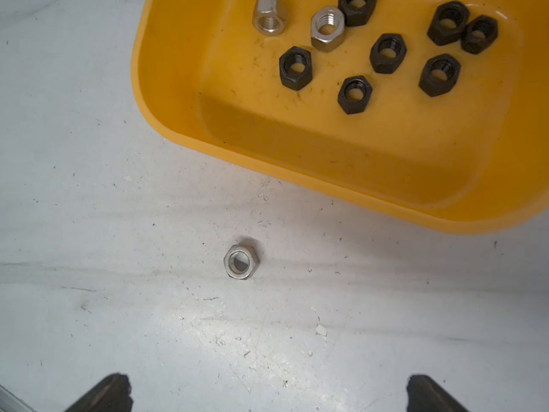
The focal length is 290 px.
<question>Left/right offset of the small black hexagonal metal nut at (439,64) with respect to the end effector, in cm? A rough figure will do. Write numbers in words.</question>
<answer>Right: eleven centimetres.</answer>
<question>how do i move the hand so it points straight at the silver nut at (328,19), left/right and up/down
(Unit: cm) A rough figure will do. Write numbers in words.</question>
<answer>Right: four centimetres, up: twelve centimetres.</answer>
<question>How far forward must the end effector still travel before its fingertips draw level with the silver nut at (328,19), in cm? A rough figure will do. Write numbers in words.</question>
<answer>Nineteen centimetres.</answer>
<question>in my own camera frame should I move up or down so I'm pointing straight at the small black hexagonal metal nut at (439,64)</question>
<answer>Up.</answer>
